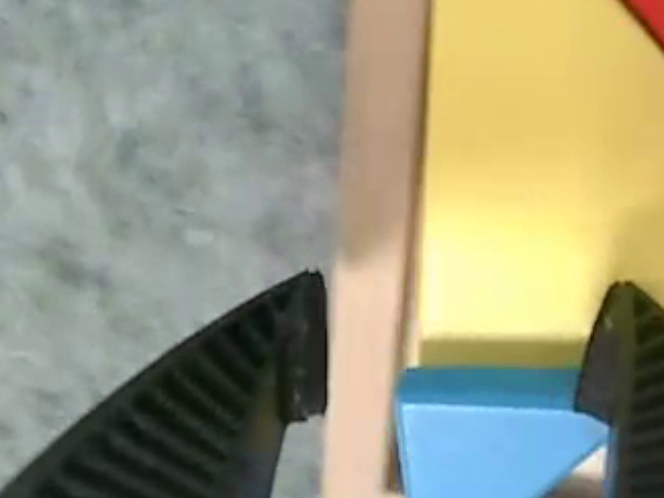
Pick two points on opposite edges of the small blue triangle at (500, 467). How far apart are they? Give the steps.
Real span ~ 2.7 cm
Edges: (404, 479), (590, 457)
Apparent span = sqrt((590 - 404)**2 + (479 - 457)**2) = 187 px
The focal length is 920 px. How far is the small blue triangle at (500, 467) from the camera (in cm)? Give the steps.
Distance from the camera = focal length * real span / apparent span = 920 * 2.7 / 187 = 13.3 cm
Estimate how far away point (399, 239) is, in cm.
13.0
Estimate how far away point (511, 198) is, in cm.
12.4
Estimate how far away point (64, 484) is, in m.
0.088
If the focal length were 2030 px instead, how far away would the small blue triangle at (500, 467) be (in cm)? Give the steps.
Distance from the camera = focal length * real span / apparent span = 2030 * 2.7 / 187 = 29.3 cm
